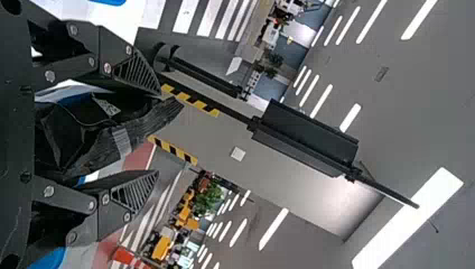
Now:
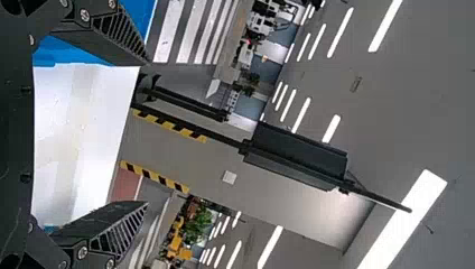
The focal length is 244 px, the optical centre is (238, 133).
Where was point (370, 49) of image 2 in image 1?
[403, 37]
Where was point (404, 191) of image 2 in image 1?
[416, 188]
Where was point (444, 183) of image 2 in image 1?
[459, 183]
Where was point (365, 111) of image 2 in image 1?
[388, 102]
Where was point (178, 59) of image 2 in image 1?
[199, 32]
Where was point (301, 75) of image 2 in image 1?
[327, 60]
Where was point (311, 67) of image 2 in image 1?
[338, 52]
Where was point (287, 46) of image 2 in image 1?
[315, 29]
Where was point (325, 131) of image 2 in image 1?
[343, 119]
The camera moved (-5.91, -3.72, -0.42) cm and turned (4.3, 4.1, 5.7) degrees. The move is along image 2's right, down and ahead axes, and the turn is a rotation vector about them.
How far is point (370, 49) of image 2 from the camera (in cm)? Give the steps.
Same point in image 1: (403, 37)
Lens distortion: small
Corrected for the turn = (403, 37) rotated by (-4.3, -4.1, -5.7) degrees = (366, 47)
Parallax in x = 366 - 370 = -4 px, too small to triangulate
Estimated depth ≈ 388.4 cm
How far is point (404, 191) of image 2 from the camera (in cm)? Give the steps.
Same point in image 1: (416, 188)
Lens distortion: small
Corrected for the turn = (416, 188) rotated by (-4.3, -4.1, -5.7) degrees = (398, 188)
Parallax in x = 398 - 404 = -6 px, too small to triangulate
Estimated depth ≈ 216.7 cm
